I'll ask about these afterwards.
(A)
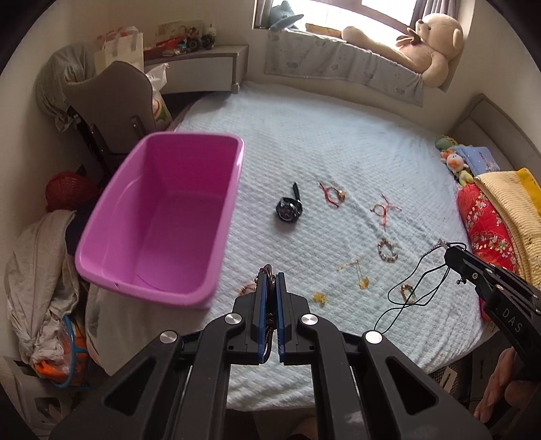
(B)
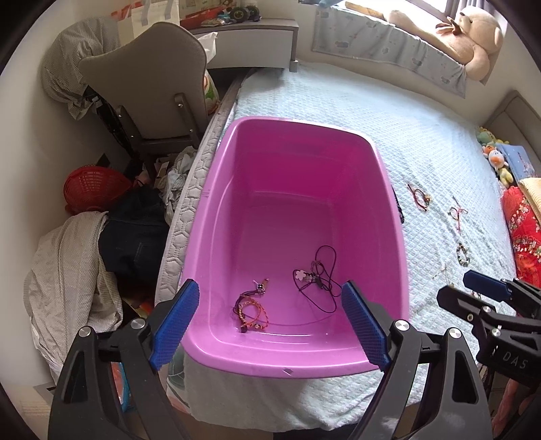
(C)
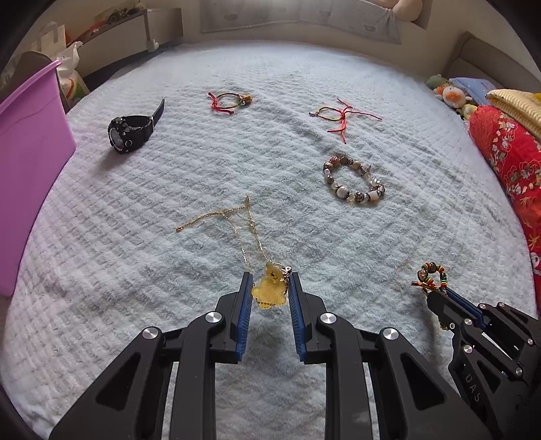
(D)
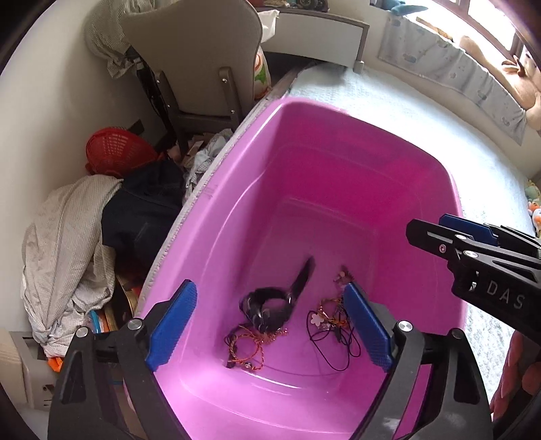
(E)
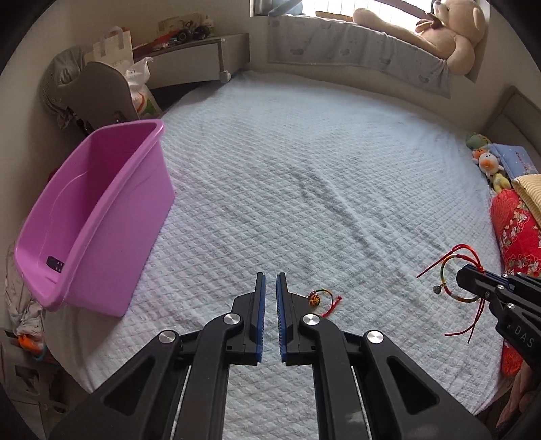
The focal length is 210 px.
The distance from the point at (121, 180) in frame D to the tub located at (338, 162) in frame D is 650 mm.
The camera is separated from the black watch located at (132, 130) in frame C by 208 mm.
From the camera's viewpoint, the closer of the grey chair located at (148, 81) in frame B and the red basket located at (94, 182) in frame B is the grey chair.
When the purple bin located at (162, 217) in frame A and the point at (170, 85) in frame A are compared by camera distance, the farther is the point at (170, 85) in frame A.
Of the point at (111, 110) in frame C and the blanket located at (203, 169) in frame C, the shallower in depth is the blanket located at (203, 169) in frame C.
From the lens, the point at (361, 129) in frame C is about 277 mm away.
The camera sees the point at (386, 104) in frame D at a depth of 575 mm.
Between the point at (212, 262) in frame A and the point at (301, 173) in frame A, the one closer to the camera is the point at (212, 262) in frame A.
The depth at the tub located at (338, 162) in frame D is 272 mm.
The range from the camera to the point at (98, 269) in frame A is 270 mm.
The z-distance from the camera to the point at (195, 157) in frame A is 455 mm.
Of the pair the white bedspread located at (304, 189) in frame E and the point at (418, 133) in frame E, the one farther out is the point at (418, 133) in frame E.
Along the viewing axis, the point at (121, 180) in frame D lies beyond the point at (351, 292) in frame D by 441 mm.
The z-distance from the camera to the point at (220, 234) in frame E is 393 mm.
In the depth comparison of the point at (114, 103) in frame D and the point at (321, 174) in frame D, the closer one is the point at (321, 174) in frame D.
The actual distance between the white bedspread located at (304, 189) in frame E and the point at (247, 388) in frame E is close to 410 mm.
